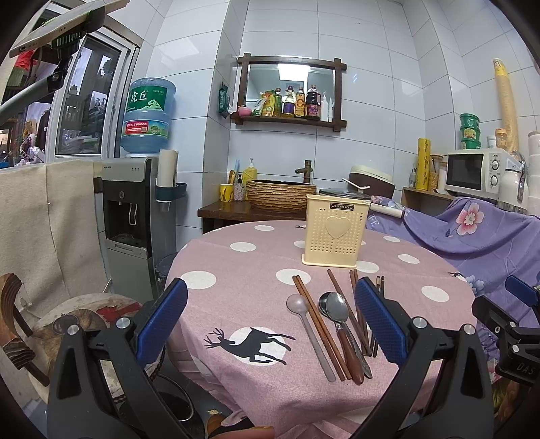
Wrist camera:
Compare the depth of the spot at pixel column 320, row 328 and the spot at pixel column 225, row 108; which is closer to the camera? spot at pixel column 320, row 328
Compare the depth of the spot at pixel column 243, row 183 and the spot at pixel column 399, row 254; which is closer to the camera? spot at pixel column 399, row 254
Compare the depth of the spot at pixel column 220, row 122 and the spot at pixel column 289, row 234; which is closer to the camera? spot at pixel column 289, row 234
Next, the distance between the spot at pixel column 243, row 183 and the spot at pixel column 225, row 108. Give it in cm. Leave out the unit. 47.4
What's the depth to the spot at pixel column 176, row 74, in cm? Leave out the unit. 89.9
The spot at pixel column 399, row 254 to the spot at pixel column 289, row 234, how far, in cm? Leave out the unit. 36.8
